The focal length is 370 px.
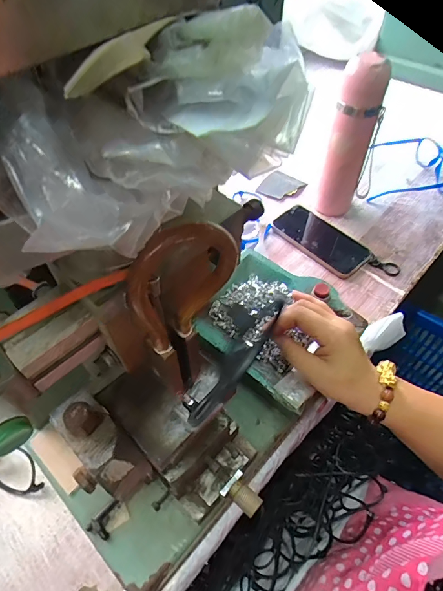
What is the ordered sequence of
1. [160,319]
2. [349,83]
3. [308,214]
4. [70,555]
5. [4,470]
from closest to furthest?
[160,319], [70,555], [4,470], [349,83], [308,214]

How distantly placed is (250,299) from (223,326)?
0.166ft

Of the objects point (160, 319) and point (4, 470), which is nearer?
point (160, 319)

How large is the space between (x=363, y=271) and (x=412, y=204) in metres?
0.205

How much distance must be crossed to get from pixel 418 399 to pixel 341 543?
191 mm

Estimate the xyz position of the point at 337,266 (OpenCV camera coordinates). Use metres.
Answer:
(0.185, -0.046, 0.588)

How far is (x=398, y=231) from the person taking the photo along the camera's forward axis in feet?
2.051

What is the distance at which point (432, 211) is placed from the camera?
66.9 cm

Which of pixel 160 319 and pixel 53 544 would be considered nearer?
pixel 160 319

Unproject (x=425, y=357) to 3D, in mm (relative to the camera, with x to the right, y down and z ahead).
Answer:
(573, 173, 1030)

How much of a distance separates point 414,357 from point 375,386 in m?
0.816

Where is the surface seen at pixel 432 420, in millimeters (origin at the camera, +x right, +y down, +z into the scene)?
(200, 119, 349)

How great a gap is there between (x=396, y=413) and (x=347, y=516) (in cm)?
21.4

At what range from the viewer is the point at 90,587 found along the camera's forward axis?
34.9 cm

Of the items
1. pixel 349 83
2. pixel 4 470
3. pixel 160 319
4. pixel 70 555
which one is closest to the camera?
pixel 160 319

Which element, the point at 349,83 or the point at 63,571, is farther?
the point at 349,83

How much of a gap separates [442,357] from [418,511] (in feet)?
2.175

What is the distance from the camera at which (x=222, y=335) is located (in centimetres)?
43.5

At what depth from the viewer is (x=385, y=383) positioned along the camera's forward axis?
14.32 inches

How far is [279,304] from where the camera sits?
456mm

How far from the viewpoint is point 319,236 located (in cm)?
61.8

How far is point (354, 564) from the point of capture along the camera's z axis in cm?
37.6

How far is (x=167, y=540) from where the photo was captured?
0.335 metres
